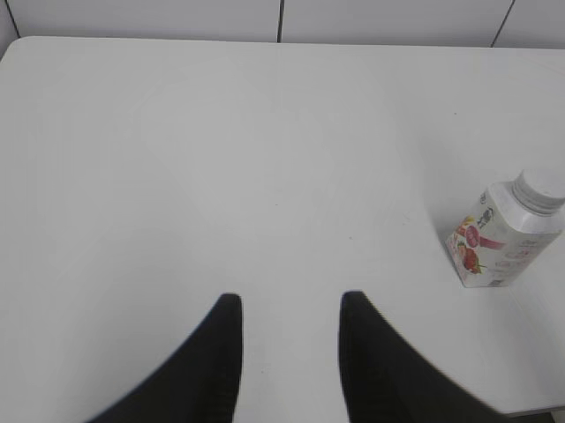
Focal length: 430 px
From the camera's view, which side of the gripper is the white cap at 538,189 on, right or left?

right

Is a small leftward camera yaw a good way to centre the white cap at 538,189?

no

